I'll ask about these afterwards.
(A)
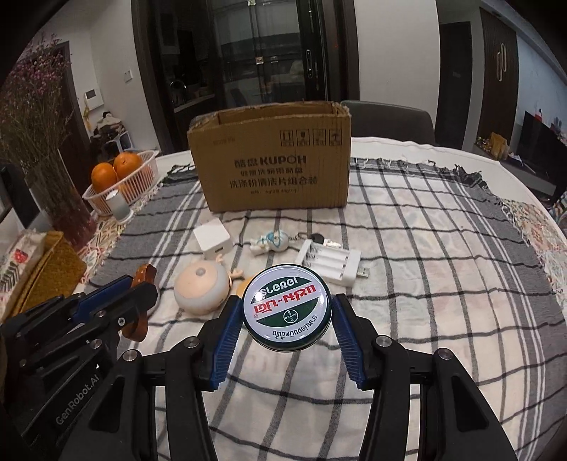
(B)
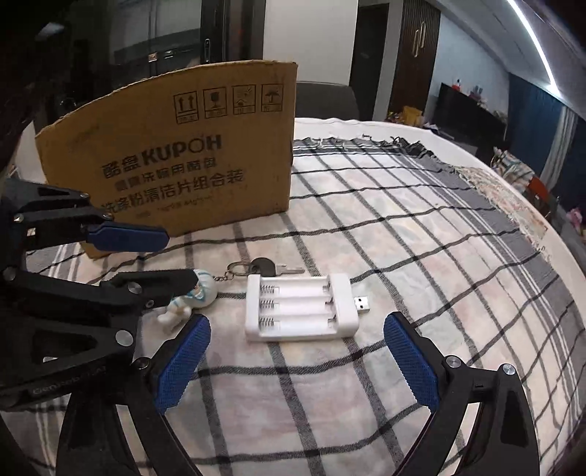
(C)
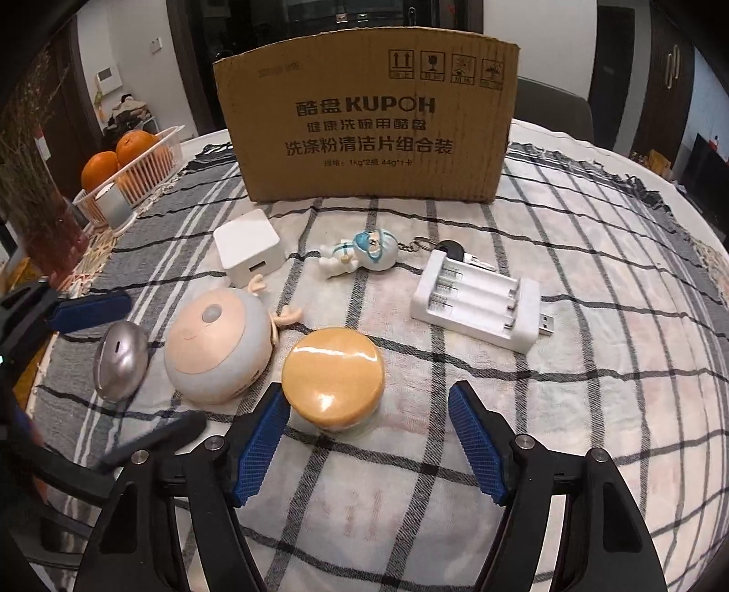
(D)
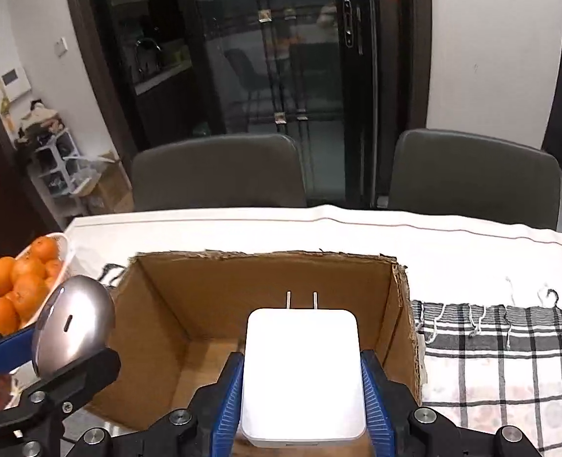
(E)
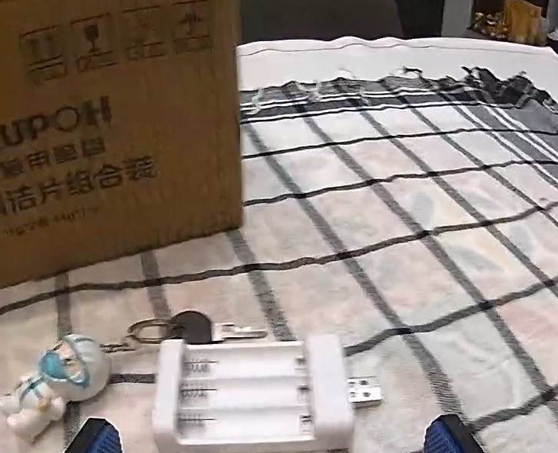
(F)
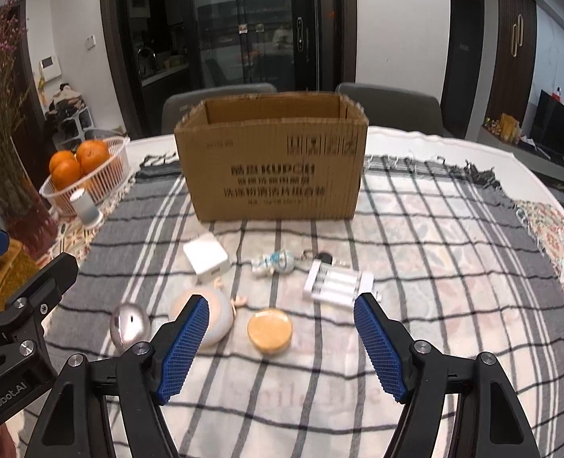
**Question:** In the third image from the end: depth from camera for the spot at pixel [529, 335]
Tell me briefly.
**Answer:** Roughly 0.273 meters from the viewpoint.

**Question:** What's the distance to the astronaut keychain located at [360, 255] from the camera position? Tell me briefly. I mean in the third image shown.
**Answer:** It's roughly 0.171 meters from the lens.

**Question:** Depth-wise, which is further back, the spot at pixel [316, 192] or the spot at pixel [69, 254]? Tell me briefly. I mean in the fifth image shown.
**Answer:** The spot at pixel [316, 192] is the more distant one.

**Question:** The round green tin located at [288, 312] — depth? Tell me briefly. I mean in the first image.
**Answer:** The camera is 0.107 meters from the round green tin located at [288, 312].

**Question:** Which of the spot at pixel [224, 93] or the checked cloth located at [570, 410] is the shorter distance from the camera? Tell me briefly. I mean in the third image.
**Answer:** The checked cloth located at [570, 410] is closer to the camera.

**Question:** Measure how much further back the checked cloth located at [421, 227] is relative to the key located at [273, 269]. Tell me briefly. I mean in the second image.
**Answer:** 0.060 meters.

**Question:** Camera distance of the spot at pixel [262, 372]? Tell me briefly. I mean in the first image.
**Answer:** That's 0.183 meters.

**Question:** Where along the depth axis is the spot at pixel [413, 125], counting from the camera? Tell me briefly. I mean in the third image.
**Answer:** It's 0.173 meters away.

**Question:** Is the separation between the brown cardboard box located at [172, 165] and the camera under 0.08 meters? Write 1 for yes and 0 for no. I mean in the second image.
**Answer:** 0

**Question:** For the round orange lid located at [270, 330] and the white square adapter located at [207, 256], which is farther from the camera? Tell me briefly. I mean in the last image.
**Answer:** The white square adapter is the farther one.

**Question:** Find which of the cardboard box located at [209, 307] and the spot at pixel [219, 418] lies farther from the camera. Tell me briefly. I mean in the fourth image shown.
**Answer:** The cardboard box located at [209, 307] is further.

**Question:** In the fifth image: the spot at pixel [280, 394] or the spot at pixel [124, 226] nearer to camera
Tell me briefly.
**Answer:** It looks like the spot at pixel [280, 394] is nearer.

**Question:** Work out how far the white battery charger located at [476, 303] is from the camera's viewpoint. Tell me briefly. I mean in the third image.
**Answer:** Somewhere near 0.157 meters.

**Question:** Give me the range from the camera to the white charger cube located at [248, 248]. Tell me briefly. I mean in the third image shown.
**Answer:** Estimated at 0.177 meters.

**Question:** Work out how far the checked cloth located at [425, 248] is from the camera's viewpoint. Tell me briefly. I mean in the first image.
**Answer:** It's 0.269 meters away.

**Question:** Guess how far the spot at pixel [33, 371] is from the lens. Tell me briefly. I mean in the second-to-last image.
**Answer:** I'd say 0.174 meters.

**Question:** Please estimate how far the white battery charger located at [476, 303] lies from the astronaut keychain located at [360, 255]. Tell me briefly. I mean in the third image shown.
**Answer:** Approximately 0.076 meters.

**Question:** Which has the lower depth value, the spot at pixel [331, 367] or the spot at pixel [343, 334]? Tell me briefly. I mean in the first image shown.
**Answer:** The spot at pixel [343, 334] is the nearer one.

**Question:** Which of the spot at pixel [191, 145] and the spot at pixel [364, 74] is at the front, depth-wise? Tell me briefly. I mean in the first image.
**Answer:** I'd say the spot at pixel [191, 145].

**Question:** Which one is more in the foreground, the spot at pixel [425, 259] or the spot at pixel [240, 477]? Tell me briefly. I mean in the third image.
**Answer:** The spot at pixel [240, 477], by the look of it.

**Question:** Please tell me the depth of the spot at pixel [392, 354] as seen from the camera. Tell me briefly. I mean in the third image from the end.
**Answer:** Close to 0.208 meters.

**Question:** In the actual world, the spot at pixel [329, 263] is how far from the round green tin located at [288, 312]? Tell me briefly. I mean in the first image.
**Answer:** I get 0.163 meters.

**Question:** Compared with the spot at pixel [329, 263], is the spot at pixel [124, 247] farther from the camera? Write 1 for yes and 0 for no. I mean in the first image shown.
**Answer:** 1

